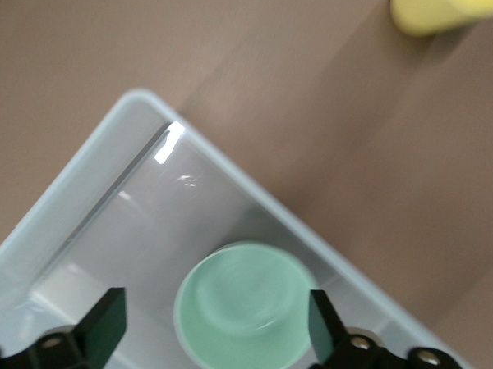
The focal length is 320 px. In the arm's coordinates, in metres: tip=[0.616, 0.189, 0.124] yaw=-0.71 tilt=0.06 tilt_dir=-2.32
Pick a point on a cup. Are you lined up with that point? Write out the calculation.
Cup: at (241, 303)
Going straight down, the gripper lands at: (227, 219)
Error right in the image ≈ 0.012 m
Error up in the image ≈ -0.085 m
Image right, in the arm's axes = (cos(yaw), sin(yaw)) = (cos(-0.71), sin(-0.71)) = (0.758, -0.652)
Image up, in the arm's axes = (-sin(yaw), cos(yaw)) = (0.652, 0.758)
Move = error right * image right + error up * image up = 0.012 * (0.758, -0.652) + (-0.085) * (0.652, 0.758) = (-0.046, -0.072) m
Target = tip + move = (0.616, 0.189) + (-0.046, -0.072) = (0.570, 0.117) m
Length of the move = sqrt((-0.046)^2 + (-0.072)^2) = 0.085 m
Lined up (within 0.02 m)? 0.085 >= 0.02, so no
